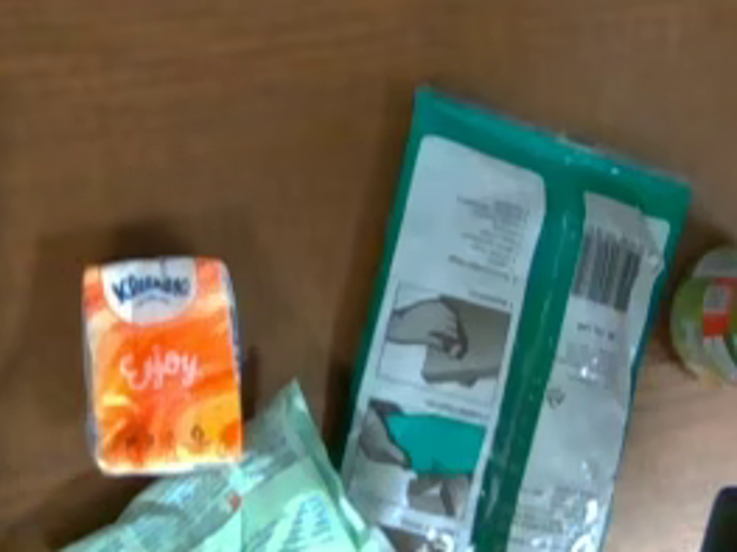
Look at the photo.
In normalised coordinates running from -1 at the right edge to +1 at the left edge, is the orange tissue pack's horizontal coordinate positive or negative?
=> positive
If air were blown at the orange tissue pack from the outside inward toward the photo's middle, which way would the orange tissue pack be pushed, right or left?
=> right
